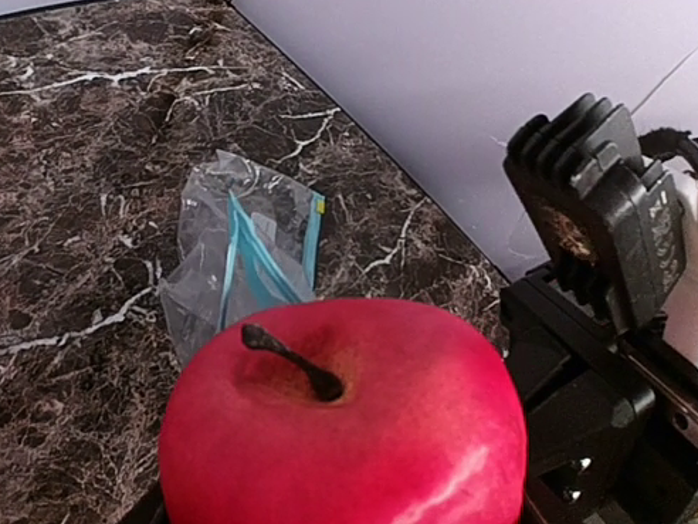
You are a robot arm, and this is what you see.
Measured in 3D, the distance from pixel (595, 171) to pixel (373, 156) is 57.1 centimeters.
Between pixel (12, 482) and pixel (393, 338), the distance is 29.0 centimeters.
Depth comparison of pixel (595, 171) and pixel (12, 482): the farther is pixel (12, 482).
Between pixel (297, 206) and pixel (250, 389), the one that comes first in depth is pixel (250, 389).
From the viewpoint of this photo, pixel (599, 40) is 51.3 centimeters away.
